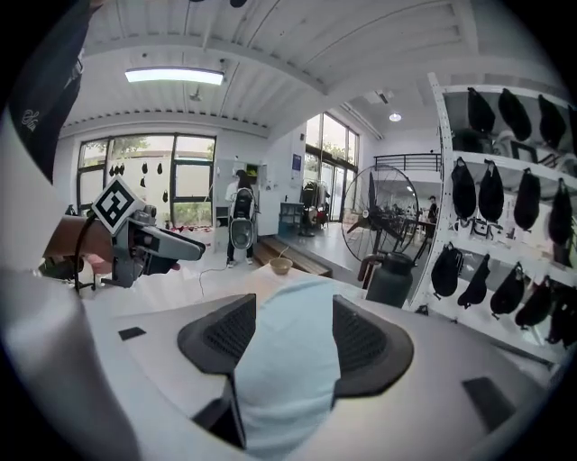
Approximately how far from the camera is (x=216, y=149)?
2.615m

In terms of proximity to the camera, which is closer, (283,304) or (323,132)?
(283,304)

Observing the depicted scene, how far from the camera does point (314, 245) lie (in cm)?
269.6

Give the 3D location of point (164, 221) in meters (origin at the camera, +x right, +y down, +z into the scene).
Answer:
(-2.897, -0.181, 2.457)

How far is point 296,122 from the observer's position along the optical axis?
2316mm

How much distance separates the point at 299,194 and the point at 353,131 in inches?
186.55

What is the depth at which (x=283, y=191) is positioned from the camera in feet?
12.117

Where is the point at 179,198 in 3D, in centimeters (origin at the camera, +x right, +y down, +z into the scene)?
(-256.2, -70.4, 259.4)

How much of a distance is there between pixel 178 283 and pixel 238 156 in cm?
276.2

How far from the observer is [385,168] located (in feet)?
2.782

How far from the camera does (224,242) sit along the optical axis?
2710 millimetres

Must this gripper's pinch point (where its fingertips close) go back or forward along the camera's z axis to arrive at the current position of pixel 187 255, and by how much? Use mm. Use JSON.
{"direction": "forward", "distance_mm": 76}

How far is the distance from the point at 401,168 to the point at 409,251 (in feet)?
15.782

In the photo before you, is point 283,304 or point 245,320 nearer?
point 245,320

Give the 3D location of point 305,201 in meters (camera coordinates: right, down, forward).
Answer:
(0.429, -0.828, 3.989)

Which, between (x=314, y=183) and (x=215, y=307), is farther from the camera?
(x=314, y=183)

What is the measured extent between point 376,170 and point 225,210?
2640 mm

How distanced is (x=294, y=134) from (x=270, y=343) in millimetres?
4496

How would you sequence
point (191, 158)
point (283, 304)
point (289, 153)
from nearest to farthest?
point (283, 304) < point (191, 158) < point (289, 153)

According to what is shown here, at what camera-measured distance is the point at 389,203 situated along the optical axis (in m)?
0.919

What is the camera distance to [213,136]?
2.669 metres

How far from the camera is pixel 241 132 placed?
9.160ft

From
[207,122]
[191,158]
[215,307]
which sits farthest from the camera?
[191,158]

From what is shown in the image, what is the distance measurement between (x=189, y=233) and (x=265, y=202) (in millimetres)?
1750

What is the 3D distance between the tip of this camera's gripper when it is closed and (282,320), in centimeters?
35.3

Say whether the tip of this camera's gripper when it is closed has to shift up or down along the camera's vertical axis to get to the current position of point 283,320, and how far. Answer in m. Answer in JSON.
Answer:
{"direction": "down", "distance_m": 0.230}

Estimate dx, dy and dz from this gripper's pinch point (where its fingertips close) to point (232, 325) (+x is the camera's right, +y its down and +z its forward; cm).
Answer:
(-2.7, 0.3, -4.1)
